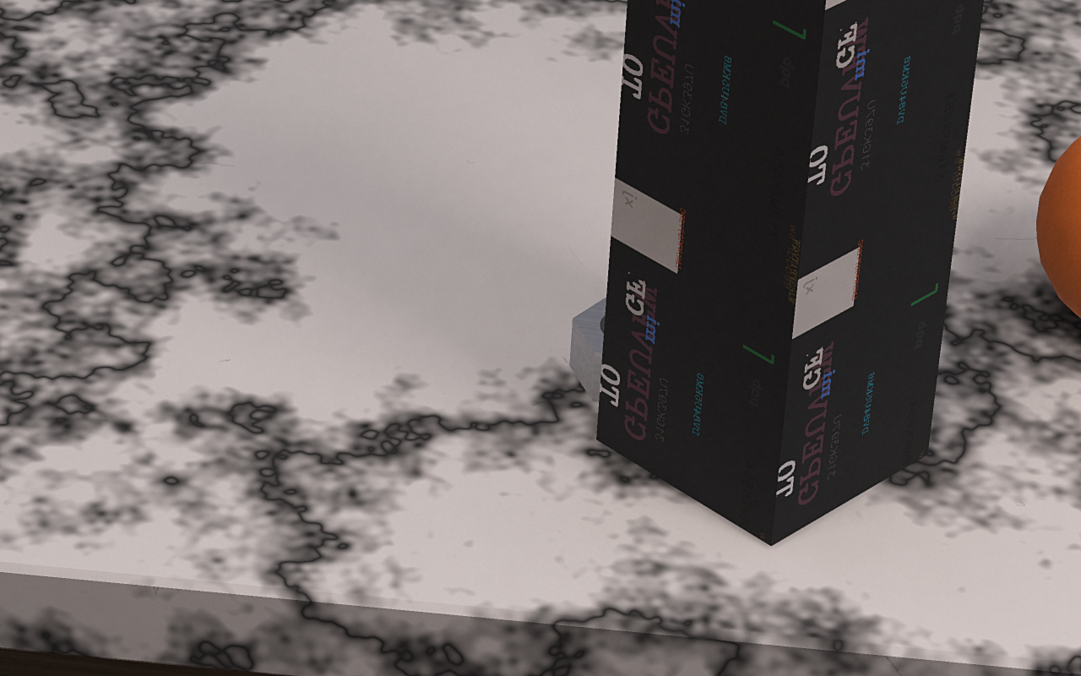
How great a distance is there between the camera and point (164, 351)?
4.100 feet

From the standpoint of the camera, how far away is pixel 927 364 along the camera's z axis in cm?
120.3

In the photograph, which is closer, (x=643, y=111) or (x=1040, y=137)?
(x=643, y=111)

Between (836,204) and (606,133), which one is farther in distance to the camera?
(606,133)

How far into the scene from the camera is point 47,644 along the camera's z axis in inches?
46.19

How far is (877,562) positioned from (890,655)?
0.039 meters

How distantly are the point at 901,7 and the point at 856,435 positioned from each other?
137 millimetres

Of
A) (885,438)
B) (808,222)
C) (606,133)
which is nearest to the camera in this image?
(808,222)

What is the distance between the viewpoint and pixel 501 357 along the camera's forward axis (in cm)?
125.6

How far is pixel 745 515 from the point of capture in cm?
118.7

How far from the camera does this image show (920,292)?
1183mm

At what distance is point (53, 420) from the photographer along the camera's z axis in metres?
1.218

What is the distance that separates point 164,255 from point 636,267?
0.589ft

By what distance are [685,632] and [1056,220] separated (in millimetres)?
191

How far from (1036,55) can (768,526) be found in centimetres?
29.9

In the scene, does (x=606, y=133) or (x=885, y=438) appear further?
(x=606, y=133)

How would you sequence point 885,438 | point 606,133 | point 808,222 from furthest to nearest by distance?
point 606,133
point 885,438
point 808,222

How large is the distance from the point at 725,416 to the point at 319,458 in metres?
0.119

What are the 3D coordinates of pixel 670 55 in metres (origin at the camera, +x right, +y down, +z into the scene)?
(0.035, -0.075, 1.138)

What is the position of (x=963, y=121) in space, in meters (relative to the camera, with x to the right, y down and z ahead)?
(0.115, -0.059, 1.160)

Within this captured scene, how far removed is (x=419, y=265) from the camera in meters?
1.295

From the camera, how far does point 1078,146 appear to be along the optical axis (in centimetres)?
126.4

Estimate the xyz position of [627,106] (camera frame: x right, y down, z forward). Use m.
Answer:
(0.024, -0.063, 1.158)
